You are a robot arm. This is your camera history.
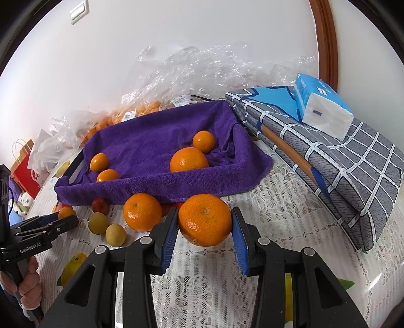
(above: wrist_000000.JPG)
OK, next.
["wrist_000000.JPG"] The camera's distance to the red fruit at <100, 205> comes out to 6.6 in.
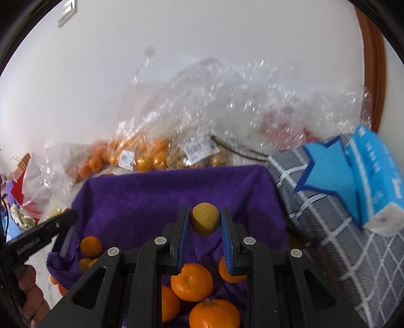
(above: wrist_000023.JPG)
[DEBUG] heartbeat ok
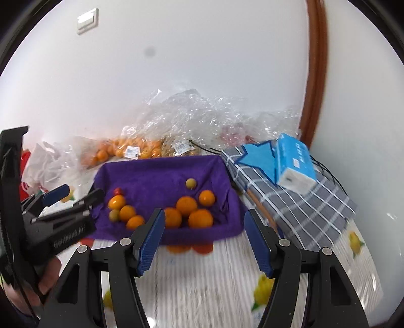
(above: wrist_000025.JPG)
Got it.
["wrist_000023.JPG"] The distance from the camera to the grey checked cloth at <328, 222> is 4.2 in.
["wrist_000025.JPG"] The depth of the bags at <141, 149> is 17.1 in.
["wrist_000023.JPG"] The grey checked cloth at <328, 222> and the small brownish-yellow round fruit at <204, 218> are 4.6 in apart.
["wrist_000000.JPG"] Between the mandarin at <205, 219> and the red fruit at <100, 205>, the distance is 6.0 in.
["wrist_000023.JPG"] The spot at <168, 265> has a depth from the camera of 2.6 in.
